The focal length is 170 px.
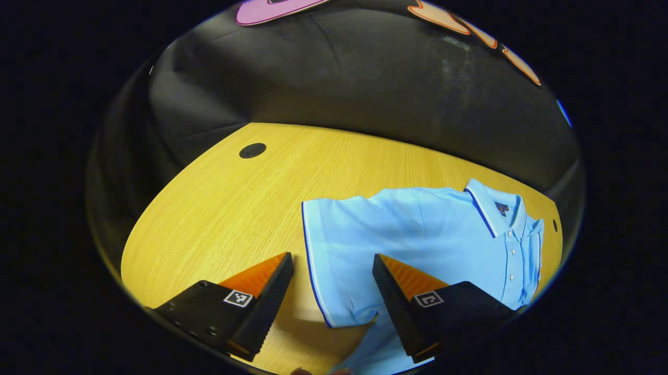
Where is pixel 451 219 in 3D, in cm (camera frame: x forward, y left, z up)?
(16.2, -14.0, -3.9)

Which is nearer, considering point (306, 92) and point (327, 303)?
point (327, 303)

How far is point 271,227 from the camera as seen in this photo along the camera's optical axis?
160 mm

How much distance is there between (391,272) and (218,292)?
0.390ft

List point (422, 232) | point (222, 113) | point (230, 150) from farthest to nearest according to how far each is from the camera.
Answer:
point (222, 113), point (230, 150), point (422, 232)

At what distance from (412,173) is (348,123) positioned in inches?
6.59

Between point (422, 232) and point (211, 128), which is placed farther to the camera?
point (211, 128)

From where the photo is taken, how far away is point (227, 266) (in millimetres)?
123

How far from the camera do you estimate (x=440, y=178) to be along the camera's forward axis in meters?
0.22

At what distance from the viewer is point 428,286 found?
0.259 feet

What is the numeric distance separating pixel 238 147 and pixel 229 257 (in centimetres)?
24.5

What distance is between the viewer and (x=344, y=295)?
113 mm

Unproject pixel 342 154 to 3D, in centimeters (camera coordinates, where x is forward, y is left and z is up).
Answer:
(25.2, -1.2, 6.4)

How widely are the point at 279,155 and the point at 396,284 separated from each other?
0.25 metres

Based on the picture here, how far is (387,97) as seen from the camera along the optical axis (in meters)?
0.23

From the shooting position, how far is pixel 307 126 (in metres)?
0.33

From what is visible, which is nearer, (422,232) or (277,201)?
(422,232)

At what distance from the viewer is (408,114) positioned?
0.801 ft

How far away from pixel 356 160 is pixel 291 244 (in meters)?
0.16

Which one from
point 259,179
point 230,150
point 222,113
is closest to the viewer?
point 259,179

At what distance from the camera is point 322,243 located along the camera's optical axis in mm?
148

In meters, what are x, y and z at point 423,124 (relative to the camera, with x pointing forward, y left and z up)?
(0.250, -0.162, 0.137)

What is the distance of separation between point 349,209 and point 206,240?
171 millimetres
